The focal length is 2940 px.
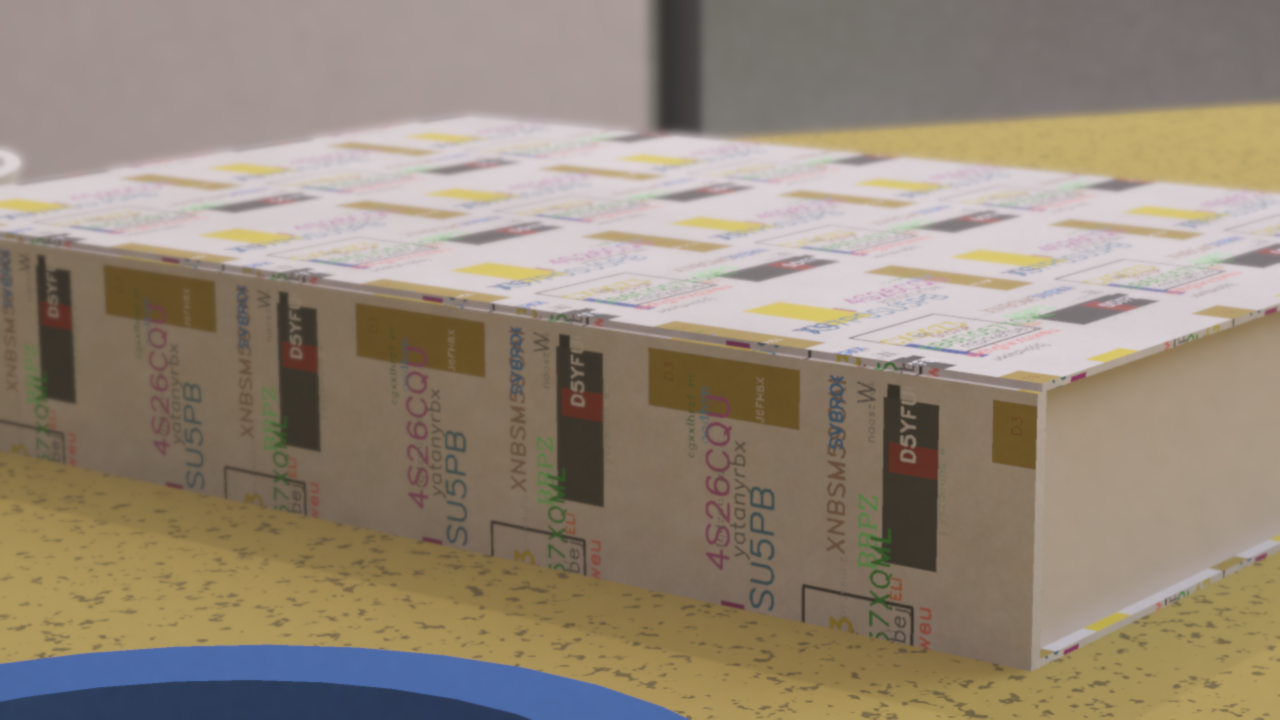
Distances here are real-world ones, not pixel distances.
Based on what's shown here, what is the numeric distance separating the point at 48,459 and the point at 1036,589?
0.17 meters

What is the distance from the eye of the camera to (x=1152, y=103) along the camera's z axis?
1.73 metres

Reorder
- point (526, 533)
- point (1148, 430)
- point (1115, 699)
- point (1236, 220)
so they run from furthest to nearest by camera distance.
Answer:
point (1236, 220), point (526, 533), point (1148, 430), point (1115, 699)

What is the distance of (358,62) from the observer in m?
3.25

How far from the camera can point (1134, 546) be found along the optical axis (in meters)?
0.36

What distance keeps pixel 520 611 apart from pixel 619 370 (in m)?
0.03

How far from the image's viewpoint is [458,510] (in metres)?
0.39

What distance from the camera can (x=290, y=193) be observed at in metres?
0.48

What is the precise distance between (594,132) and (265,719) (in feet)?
0.98

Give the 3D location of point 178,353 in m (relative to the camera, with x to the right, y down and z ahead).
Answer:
(-0.066, -0.001, 0.423)

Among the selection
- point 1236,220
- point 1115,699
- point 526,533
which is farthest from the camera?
point 1236,220

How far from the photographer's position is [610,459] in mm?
376

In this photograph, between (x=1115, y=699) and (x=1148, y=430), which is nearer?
(x=1115, y=699)

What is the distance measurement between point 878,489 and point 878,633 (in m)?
0.02

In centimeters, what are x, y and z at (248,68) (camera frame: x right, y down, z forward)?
(-43.6, -32.5, 328.0)

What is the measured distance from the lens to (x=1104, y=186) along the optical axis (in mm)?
483

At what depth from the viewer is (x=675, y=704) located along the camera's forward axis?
1.087 feet

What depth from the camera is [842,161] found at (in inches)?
20.19

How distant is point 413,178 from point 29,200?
0.210ft

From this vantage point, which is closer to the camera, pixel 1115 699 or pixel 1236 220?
pixel 1115 699

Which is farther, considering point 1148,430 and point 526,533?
point 526,533

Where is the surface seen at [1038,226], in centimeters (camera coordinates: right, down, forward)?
(6.0, -2.0, 44.4)

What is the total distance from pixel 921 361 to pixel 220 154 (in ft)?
0.69
